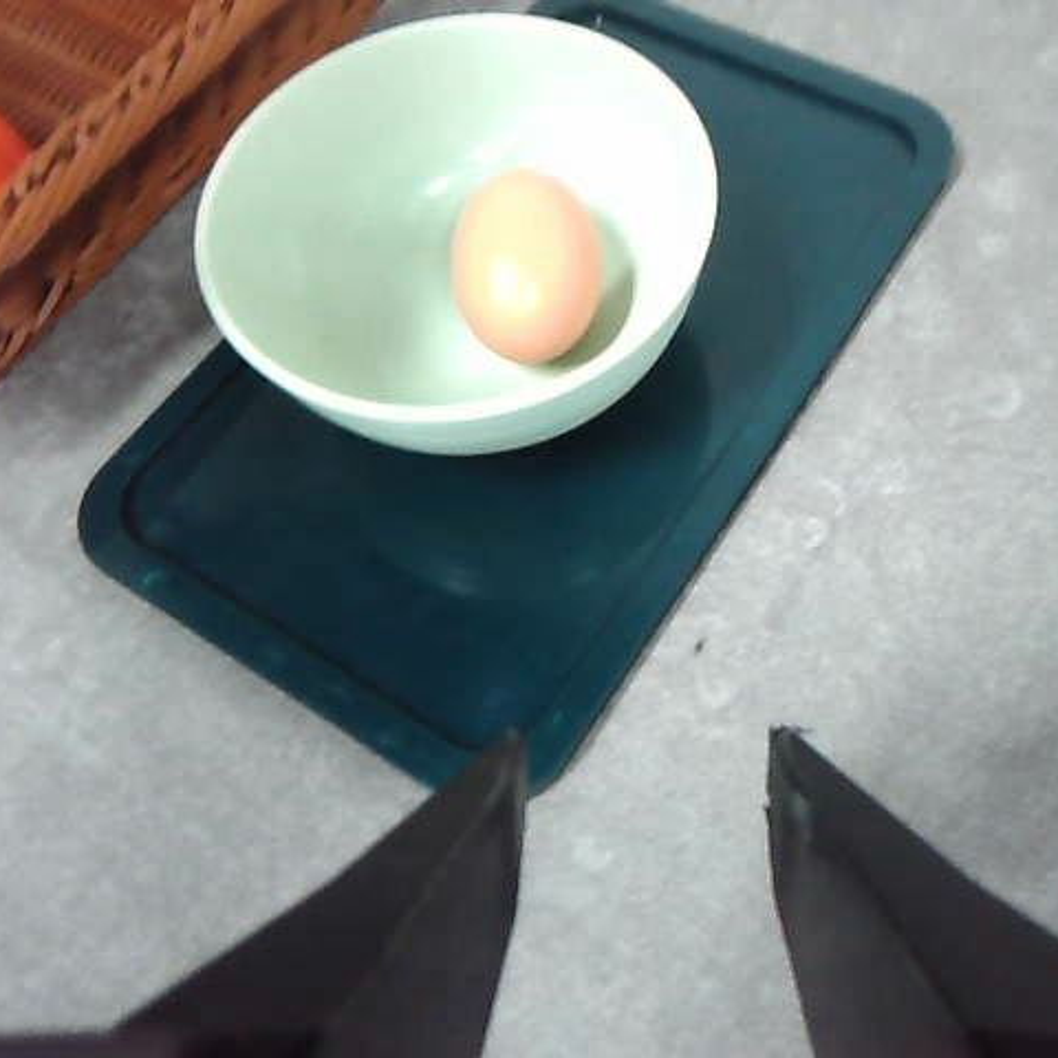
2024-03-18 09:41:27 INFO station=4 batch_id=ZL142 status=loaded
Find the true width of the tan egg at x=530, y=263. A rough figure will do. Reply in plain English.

In reality, the tan egg at x=530, y=263 is 4 cm wide.

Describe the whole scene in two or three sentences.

A pale green bowl holding a single egg sits on a dark teal tray on a grey surface. Part of a brown woven basket with something red in it shows in the upper left. Two dark gripper fingers reach in from the bottom edge.

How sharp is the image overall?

Slightly soft and blurry

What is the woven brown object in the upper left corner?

It is a wicker-style basket.

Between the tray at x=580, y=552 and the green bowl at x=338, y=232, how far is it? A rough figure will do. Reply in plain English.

Taking depth into account, the green bowl at x=338, y=232 and the tray at x=580, y=552 are 12 cm apart.

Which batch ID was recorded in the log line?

The recorded batch ID was ZL142.

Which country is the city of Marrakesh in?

Morocco

